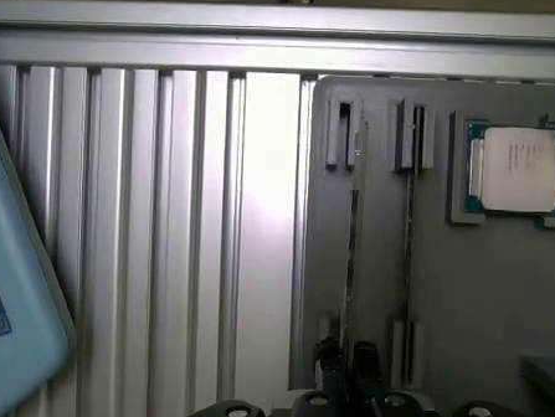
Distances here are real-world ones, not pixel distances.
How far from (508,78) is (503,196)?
0.225 ft

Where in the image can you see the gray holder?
[492, 309]

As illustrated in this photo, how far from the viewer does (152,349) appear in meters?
0.27

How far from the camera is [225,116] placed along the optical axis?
0.884ft

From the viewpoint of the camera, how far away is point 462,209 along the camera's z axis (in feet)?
0.80

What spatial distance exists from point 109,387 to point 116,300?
0.05m

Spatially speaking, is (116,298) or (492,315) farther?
(116,298)

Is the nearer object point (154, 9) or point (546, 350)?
point (546, 350)

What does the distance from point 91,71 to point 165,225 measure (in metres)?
0.10

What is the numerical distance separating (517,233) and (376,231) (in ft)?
0.24

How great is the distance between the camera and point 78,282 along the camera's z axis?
27.3cm

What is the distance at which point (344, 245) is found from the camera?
25.7 cm

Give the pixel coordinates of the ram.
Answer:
[351,247]

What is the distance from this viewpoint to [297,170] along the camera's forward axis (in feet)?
0.88

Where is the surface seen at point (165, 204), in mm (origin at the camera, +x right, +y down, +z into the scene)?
(-61, -2, 273)

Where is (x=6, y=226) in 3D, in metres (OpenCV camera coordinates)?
(-0.128, 0.009, 0.238)

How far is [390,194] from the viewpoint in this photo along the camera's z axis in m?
0.26

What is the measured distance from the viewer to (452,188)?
0.24 metres
